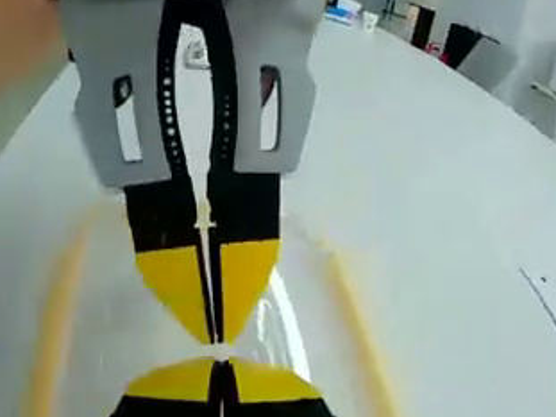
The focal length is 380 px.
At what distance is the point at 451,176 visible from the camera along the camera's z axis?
19.47 inches

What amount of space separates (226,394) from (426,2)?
382.5 centimetres

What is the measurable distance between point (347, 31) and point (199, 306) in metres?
1.419

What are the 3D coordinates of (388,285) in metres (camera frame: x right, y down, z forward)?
(0.093, 0.064, 0.302)

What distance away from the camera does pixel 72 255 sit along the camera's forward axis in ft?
0.828

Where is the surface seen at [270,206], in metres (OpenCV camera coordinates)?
(-0.002, -0.001, 0.121)

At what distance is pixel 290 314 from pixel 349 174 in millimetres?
218

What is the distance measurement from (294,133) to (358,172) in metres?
0.337

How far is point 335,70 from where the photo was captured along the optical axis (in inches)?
30.95

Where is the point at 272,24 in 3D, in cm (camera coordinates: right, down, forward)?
(0.0, -5.5, 10.5)

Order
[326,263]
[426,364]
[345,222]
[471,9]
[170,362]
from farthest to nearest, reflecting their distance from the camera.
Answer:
[471,9] → [345,222] → [326,263] → [426,364] → [170,362]

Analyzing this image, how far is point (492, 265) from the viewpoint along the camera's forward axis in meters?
0.353

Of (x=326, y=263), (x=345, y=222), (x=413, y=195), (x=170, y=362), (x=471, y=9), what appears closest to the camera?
(x=170, y=362)

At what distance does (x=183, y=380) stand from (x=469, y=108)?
0.933 m

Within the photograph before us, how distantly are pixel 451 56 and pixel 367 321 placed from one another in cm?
266.7

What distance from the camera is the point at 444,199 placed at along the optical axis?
1.431ft

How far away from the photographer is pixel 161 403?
0.079 meters

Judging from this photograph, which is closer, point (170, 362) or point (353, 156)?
point (170, 362)

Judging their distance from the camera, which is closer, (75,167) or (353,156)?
(75,167)

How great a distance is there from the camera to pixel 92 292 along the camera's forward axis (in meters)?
0.233

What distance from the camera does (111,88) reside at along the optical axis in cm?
10.0

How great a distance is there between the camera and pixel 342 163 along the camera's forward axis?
0.448 m

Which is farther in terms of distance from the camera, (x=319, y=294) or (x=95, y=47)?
(x=319, y=294)
